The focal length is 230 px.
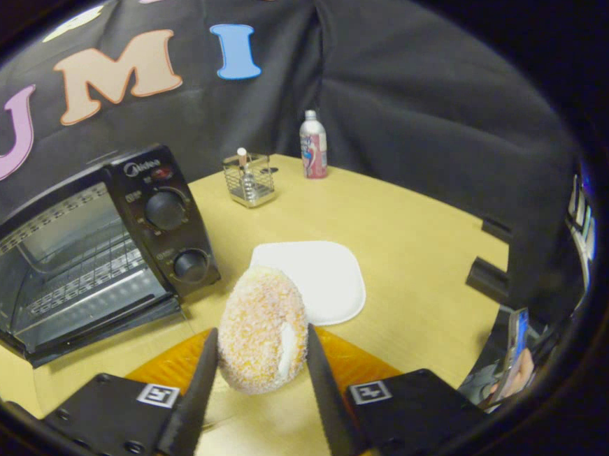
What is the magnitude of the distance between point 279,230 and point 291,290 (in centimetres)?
24.9

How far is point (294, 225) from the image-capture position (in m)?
0.392

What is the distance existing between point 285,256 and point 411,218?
0.269 m

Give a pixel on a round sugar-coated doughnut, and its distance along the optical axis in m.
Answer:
(254, 306), 0.118 m

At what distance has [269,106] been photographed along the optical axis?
70.8 centimetres

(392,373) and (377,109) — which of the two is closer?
(392,373)

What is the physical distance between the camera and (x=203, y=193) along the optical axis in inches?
21.67

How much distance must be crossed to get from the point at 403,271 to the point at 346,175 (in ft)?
1.343

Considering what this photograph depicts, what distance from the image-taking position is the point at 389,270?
0.286 metres

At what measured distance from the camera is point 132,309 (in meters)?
0.180

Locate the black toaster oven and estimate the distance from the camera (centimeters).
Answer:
(91, 250), 26.0 centimeters

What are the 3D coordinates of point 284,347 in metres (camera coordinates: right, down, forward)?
(-0.008, 0.073, 0.107)

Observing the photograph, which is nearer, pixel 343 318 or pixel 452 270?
pixel 343 318

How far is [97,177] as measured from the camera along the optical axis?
11.9 cm

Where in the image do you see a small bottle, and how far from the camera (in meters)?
[312, 145], 0.512 meters

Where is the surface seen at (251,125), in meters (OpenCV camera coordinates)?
(-0.167, -0.415, 0.710)

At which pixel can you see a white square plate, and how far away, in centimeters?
(329, 278), 26.9 centimeters

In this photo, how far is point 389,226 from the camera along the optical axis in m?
0.386

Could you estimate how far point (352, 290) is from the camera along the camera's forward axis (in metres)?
0.251

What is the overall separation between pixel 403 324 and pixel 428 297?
0.059 m

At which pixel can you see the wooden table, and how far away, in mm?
[420, 222], 403 mm

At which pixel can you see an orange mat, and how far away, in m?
(165, 367), 0.070 m

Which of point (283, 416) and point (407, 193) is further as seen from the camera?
point (407, 193)
